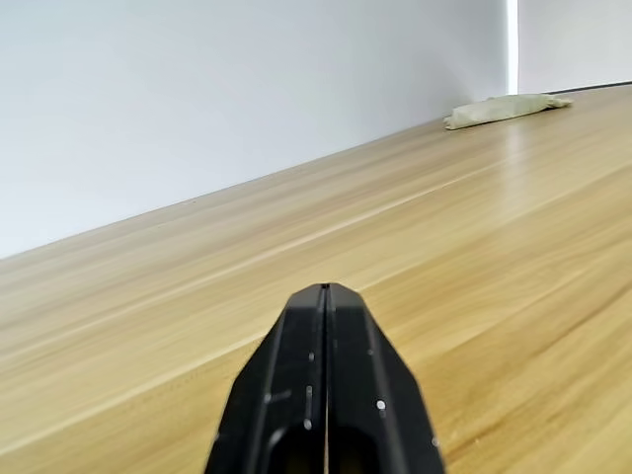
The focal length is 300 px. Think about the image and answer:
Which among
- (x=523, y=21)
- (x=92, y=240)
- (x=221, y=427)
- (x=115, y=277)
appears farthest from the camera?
(x=523, y=21)

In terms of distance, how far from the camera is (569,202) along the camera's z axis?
9.61 inches

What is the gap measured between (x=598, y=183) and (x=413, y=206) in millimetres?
157

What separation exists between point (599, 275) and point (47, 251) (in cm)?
68.8

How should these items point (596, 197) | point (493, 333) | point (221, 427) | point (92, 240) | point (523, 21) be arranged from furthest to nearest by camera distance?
point (523, 21) → point (92, 240) → point (596, 197) → point (493, 333) → point (221, 427)

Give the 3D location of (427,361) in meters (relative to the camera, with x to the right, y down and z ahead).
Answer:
(0.050, 0.049, 0.140)

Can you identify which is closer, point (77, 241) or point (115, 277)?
point (115, 277)

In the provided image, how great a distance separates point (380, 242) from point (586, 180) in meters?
0.200

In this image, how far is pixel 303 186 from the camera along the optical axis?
0.506 metres

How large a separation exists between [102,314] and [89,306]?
34mm

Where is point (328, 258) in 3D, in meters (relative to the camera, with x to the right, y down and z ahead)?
(0.007, 0.001, 0.256)

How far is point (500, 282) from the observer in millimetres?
178

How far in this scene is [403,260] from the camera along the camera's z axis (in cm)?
22.7

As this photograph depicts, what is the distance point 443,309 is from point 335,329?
0.397ft

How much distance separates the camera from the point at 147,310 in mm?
245

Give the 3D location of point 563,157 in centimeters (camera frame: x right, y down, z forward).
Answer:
(27.4, -11.2, 33.6)

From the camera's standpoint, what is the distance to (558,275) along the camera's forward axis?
0.172m

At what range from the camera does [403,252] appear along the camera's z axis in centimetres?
23.7

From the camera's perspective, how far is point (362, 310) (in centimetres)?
7.5

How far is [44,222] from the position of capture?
0.510 metres

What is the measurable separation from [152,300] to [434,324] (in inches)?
9.03

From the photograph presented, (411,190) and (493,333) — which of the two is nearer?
(493,333)

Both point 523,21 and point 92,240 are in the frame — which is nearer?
point 92,240
